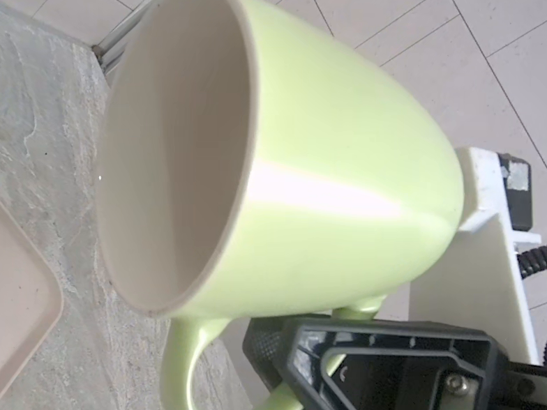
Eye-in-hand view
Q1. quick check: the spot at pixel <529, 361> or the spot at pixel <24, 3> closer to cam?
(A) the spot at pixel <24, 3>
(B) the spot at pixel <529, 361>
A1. B

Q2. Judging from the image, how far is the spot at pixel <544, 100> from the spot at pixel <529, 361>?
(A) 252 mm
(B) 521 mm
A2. B

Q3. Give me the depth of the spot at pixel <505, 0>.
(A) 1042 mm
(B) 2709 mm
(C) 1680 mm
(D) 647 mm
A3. D

